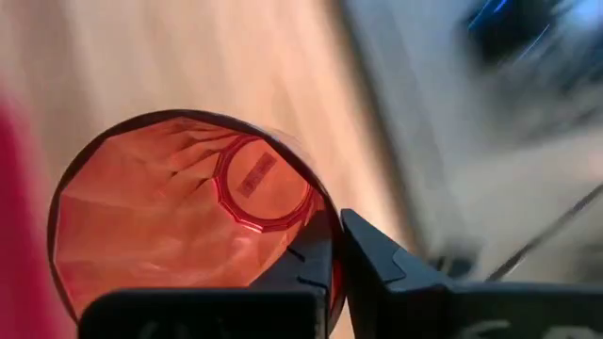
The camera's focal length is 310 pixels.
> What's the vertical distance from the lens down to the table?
294 millimeters
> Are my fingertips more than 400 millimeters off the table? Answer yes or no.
no
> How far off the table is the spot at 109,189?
146 millimeters
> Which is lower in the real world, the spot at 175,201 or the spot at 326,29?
the spot at 326,29
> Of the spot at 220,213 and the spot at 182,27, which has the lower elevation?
the spot at 182,27
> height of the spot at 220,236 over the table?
154 millimeters
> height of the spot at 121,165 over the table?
150 millimeters
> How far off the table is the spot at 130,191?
146 millimeters
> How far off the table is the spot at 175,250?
144 millimeters
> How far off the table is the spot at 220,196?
156 millimeters
